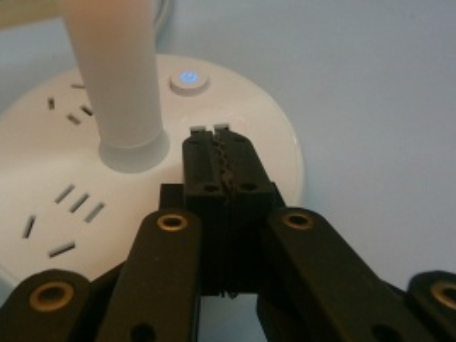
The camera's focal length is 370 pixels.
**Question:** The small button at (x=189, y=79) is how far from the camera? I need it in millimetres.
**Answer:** 151 millimeters.

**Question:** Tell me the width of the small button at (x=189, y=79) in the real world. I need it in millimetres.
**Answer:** 15 millimeters.

